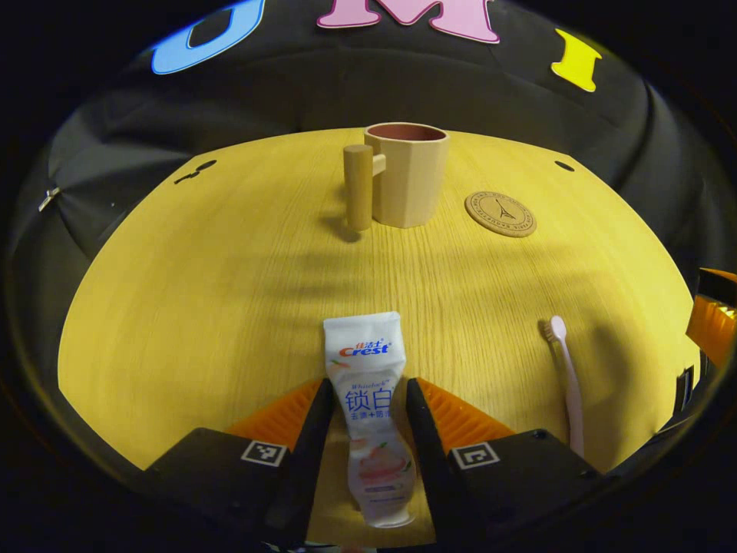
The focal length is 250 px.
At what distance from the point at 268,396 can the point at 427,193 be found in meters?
0.233

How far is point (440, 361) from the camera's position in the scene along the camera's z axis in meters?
0.158

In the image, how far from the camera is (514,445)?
0.192 ft

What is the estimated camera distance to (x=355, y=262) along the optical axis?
21.7cm

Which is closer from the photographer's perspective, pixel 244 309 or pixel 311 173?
pixel 244 309

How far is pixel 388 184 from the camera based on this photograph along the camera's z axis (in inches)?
8.01

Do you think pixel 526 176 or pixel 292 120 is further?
pixel 292 120

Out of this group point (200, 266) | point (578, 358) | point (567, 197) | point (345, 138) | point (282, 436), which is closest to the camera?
point (282, 436)

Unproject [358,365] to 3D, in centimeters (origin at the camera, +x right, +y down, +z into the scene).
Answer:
(-0.6, 6.1, 14.0)

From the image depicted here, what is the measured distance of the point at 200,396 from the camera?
5.39 inches

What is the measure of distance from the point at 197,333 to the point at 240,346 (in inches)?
1.97

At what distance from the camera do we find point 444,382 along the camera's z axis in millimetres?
148

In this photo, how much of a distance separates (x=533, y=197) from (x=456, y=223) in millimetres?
176

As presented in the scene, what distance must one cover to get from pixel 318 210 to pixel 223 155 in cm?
40.9

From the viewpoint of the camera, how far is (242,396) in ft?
0.463

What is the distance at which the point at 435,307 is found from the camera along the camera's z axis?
0.185 m

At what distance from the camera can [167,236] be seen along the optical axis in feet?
0.858

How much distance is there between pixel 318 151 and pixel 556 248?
41.0 centimetres

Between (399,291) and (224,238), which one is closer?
(399,291)

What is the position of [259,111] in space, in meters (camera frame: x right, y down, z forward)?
(-0.254, -0.434, 0.404)

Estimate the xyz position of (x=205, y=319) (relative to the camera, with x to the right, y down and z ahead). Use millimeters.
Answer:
(-145, 42, 181)

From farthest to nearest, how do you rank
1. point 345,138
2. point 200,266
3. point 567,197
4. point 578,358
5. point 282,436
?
point 345,138, point 567,197, point 200,266, point 578,358, point 282,436

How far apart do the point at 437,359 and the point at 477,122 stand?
1.966ft
